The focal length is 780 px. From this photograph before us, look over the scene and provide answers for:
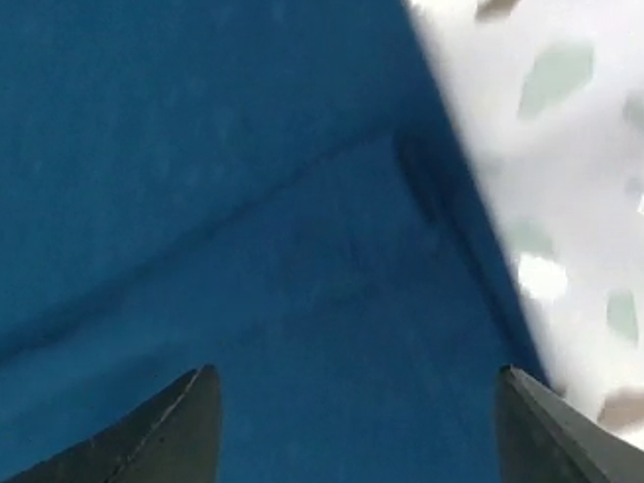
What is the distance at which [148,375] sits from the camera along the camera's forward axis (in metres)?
0.239

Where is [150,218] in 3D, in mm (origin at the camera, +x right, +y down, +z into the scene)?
(-48, -6, 221)

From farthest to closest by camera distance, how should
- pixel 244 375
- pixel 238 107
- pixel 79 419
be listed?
pixel 79 419 > pixel 244 375 > pixel 238 107

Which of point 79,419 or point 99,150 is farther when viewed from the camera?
point 79,419

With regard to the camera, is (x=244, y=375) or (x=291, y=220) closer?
(x=291, y=220)

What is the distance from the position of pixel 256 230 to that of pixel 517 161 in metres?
0.072

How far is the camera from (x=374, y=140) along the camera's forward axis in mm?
195

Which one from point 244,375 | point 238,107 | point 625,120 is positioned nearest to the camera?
point 625,120

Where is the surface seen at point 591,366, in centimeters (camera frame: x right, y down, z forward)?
(7.2, 3.3, 20.0)

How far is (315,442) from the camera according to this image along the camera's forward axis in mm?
230

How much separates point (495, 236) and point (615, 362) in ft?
0.153

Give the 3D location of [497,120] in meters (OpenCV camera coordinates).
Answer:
(0.043, -0.029, 0.187)

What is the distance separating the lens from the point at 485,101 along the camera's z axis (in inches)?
7.34

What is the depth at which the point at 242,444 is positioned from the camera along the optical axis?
0.780 ft

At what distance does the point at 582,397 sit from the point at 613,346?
0.017 metres

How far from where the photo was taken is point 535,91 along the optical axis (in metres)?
0.183

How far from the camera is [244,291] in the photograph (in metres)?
0.220

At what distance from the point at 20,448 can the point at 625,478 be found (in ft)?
0.749

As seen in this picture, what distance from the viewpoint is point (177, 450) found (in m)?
0.114

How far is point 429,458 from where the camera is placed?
0.726ft

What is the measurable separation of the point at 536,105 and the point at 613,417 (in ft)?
0.286
